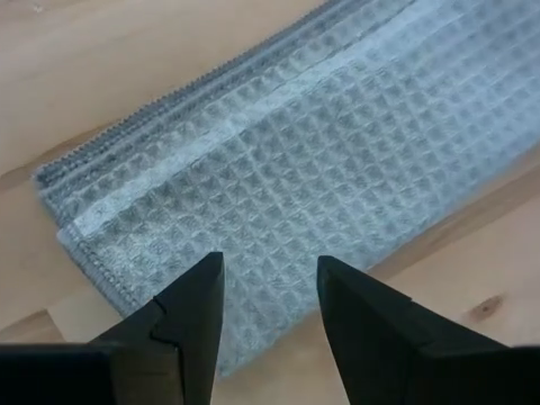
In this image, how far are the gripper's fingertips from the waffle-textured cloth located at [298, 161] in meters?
0.050
